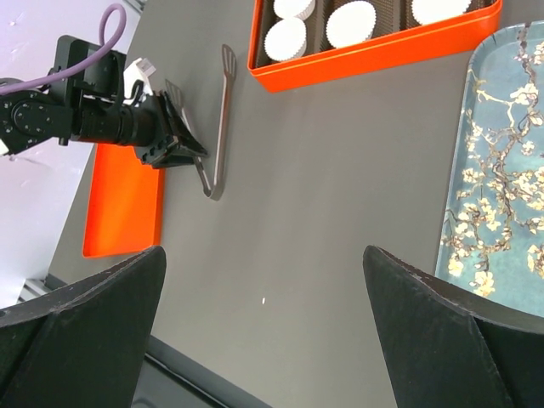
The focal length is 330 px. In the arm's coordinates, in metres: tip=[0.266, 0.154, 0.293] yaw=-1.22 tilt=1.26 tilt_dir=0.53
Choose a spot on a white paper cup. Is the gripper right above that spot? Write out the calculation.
White paper cup: at (350, 25)
Spot straight below the gripper: (383, 295)
Error right in the picture ≈ 0.006 m, after correcting for the viewing angle (in raw pixels, the point is left of the landing spot)
Error up in the picture ≈ 0.356 m
Picture right, in the arm's axes = (cos(yaw), sin(yaw)) = (cos(-1.22), sin(-1.22)) = (0.344, -0.939)
Picture up, in the arm's axes = (-sin(yaw), cos(yaw)) = (0.939, 0.344)
Move = error right × picture right + error up × picture up = 0.006 × (0.344, -0.939) + 0.356 × (0.939, 0.344) = (0.336, 0.117) m
New position = tip + move = (0.266, 0.154) + (0.336, 0.117) = (0.602, 0.271) m
Distance to move = √(0.336² + 0.117²) = 0.356 m
Lined up (within 0.02 m)? 0.356 ≥ 0.02, so no
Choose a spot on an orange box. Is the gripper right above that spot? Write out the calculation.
Orange box: at (457, 34)
Spot straight below the gripper: (383, 295)
Error right in the picture ≈ 0.125 m
Error up in the picture ≈ 0.282 m
Picture right, in the arm's axes = (cos(yaw), sin(yaw)) = (cos(-1.22), sin(-1.22)) = (0.344, -0.939)
Picture up, in the arm's axes = (-sin(yaw), cos(yaw)) = (0.939, 0.344)
Move = error right × picture right + error up × picture up = 0.125 × (0.344, -0.939) + 0.282 × (0.939, 0.344) = (0.308, -0.020) m
New position = tip + move = (0.266, 0.154) + (0.308, -0.020) = (0.574, 0.134) m
Distance to move = √(0.308² + (-0.020)²) = 0.309 m
Lined up (within 0.02 m)? 0.309 ≥ 0.02, so no
